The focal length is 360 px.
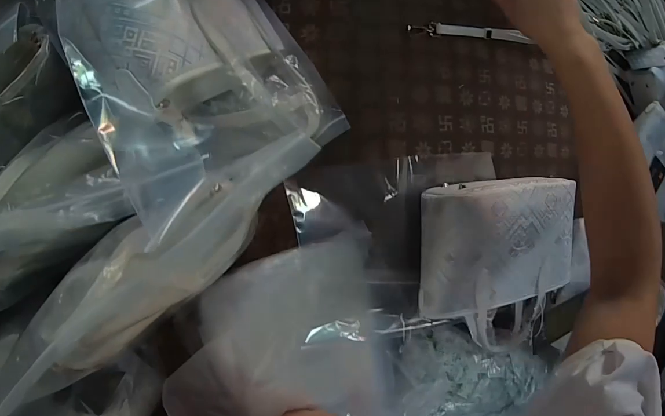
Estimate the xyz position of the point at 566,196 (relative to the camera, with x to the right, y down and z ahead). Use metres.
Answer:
(0.262, -0.008, 0.337)

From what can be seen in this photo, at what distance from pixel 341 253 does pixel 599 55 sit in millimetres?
308

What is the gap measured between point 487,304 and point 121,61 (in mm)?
391

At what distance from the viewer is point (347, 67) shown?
0.375m

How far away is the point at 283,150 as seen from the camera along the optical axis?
7.34 inches

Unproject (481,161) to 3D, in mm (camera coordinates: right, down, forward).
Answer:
(187, -56, 417)

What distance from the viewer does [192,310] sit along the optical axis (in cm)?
35.3

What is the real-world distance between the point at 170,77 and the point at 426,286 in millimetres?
311

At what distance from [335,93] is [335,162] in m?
0.077

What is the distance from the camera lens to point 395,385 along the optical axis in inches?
15.82

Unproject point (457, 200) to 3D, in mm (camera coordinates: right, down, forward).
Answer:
(119, -6, 326)

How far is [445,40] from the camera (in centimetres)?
39.1

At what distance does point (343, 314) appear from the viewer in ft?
1.178

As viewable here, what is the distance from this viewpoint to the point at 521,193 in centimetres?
32.8

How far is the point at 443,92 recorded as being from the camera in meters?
0.403

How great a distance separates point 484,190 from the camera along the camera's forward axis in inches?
12.98
